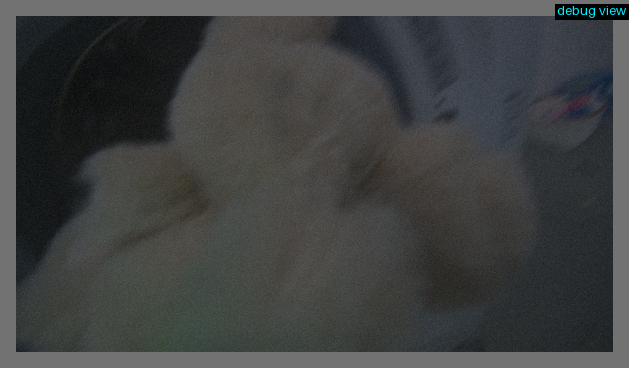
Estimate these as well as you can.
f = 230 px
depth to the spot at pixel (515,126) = 223 mm
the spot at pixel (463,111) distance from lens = 217 mm
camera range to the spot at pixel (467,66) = 195 mm
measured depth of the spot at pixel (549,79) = 984 mm
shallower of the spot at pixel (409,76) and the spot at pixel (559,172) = the spot at pixel (409,76)
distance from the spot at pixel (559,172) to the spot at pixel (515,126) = 902 mm
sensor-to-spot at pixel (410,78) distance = 189 mm
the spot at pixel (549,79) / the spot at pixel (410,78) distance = 1346 mm
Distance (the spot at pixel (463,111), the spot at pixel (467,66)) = 43 mm
